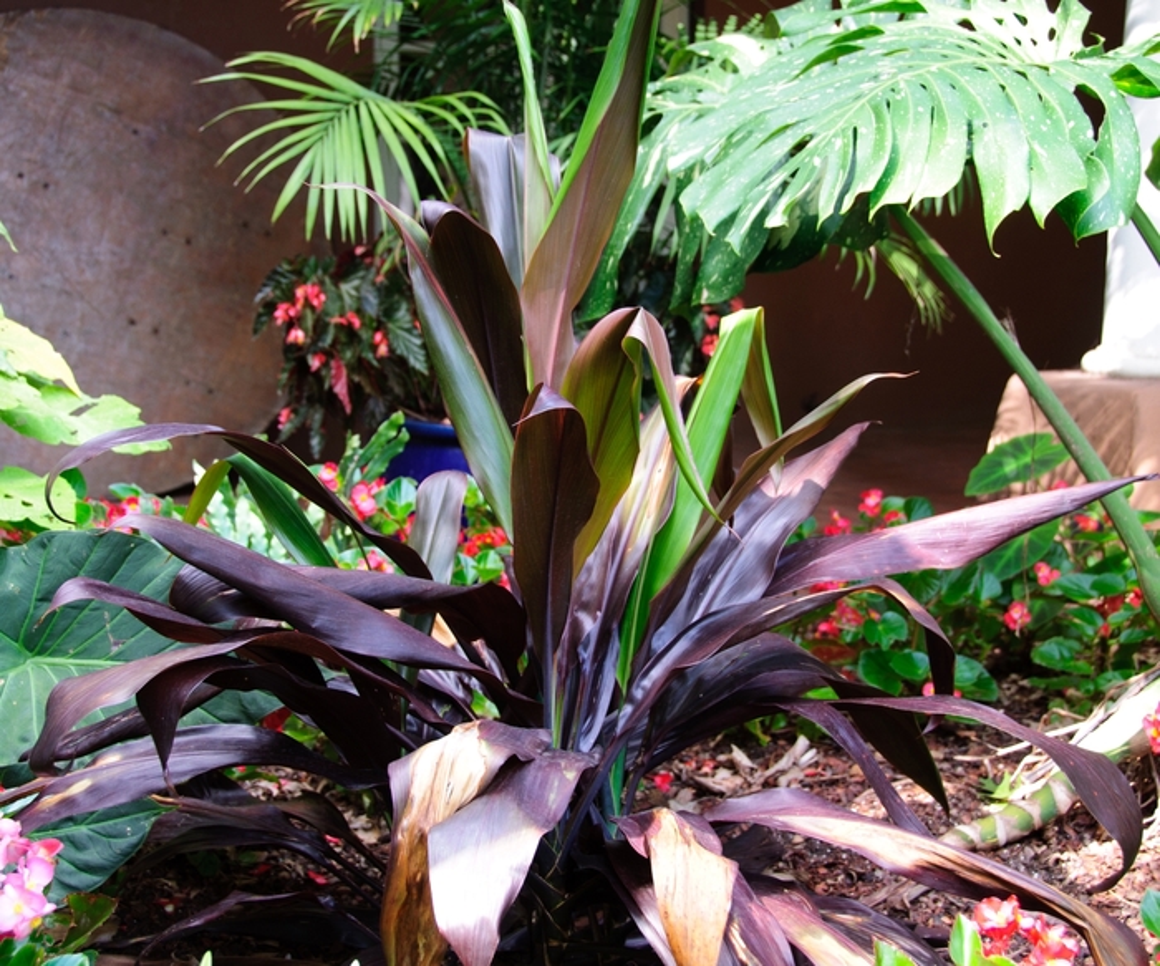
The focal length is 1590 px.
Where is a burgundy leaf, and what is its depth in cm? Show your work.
Pixel: (932, 539)
Opposite edges: (769, 585), (1144, 479)
Size in pixels = √((1144 − 769)² + (585 − 479)²) = 390 px
Physical size ≈ 35.2 cm
Depth = focal length × physical size / size in pixels = 1590 × 35.2 / 390 = 143.5 cm
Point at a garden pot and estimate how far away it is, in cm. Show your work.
Pixel: (428, 451)
Opposite edges: (391, 463), (458, 441)
Size in pixels = √((458 − 391)² + (463 − 441)²) = 71 px
Physical size ≈ 15.6 cm
Depth = focal length × physical size / size in pixels = 1590 × 15.6 / 71 = 349.4 cm
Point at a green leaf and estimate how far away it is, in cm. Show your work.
Pixel: (459, 371)
Opposite edges: (373, 193), (509, 531)
Size in pixels = √((509 − 373)² + (531 − 193)²) = 364 px
Physical size ≈ 34.5 cm
Depth = focal length × physical size / size in pixels = 1590 × 34.5 / 364 = 150.7 cm
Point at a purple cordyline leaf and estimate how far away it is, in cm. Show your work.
Pixel: (305, 600)
Opposite edges: (126, 517), (501, 693)
Size in pixels = √((501 − 126)² + (693 − 517)²) = 414 px
Physical size ≈ 34.9 cm
Depth = focal length × physical size / size in pixels = 1590 × 34.9 / 414 = 134.0 cm
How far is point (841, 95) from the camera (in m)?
1.711
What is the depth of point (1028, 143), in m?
1.582
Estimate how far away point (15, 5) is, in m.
3.886
